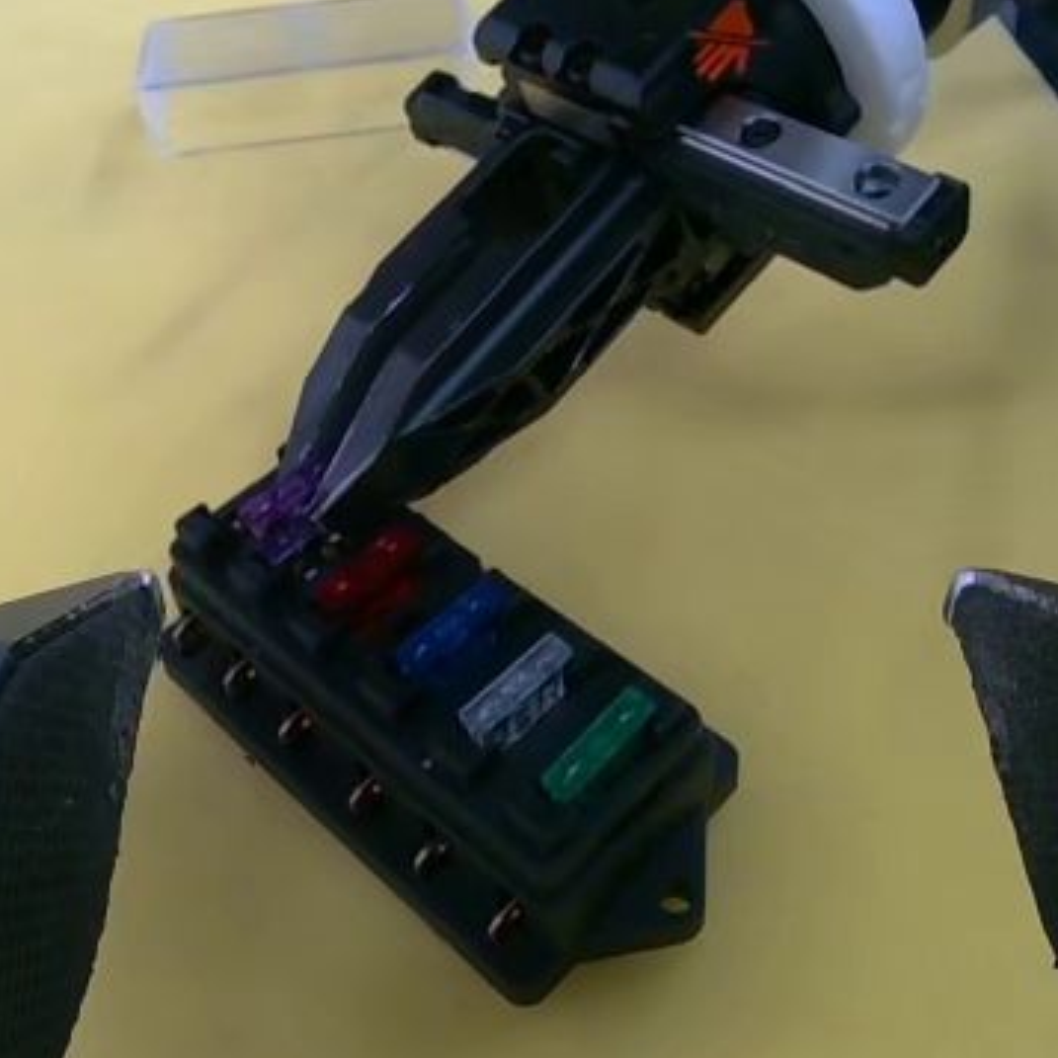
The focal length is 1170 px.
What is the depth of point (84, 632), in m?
0.086
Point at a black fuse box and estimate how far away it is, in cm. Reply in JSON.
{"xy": [514, 772], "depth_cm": 16.2}
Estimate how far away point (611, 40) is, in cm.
17.0
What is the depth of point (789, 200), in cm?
16.2
